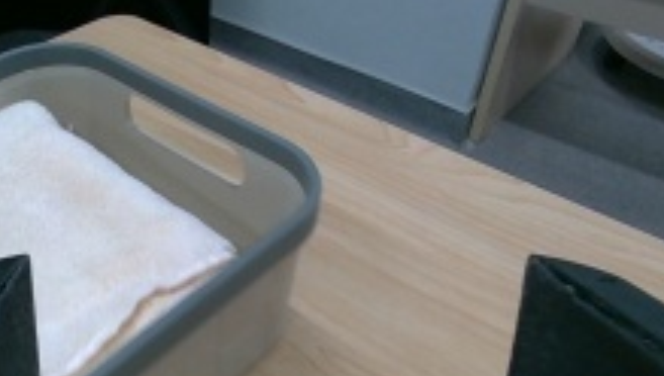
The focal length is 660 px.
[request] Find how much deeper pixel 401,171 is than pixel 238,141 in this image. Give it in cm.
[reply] 13.5 cm.
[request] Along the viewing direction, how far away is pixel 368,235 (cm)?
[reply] 37.7 cm.
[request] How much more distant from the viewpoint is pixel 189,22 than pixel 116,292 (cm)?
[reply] 131.5 cm.
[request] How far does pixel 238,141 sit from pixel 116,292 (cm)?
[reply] 8.8 cm.
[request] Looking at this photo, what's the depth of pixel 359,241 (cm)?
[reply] 37.3 cm.
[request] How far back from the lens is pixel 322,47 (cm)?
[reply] 158.6 cm.
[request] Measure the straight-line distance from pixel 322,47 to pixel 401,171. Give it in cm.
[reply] 120.2 cm.
